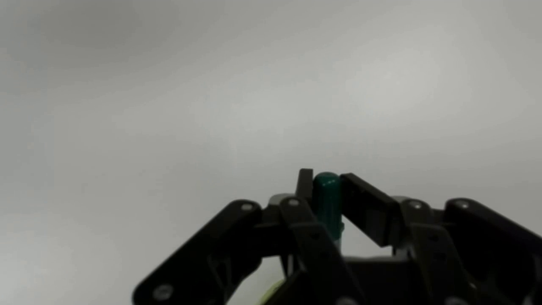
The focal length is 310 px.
Pixel (x=502, y=45) closer than 50 centimeters to the lens? Reply YES or NO.
YES

The marker at (x=328, y=201) closer than 20 centimeters to the lens? Reply YES or NO.
YES

Pixel (x=128, y=202) closer than 20 centimeters to the lens? Reply YES or NO.
NO

Pixel (x=439, y=101) closer than 80 centimeters to the lens? Reply YES or NO.
YES

Pixel (x=356, y=52) closer than 23 centimeters to the lens? Reply YES or NO.
NO

Pixel (x=316, y=162) closer than 58 centimeters to the lens? Reply YES or NO.
YES

How far is pixel (x=26, y=179) from me, looking through this camera (cm)? Round it.
It's roughly 28 centimeters from the lens.

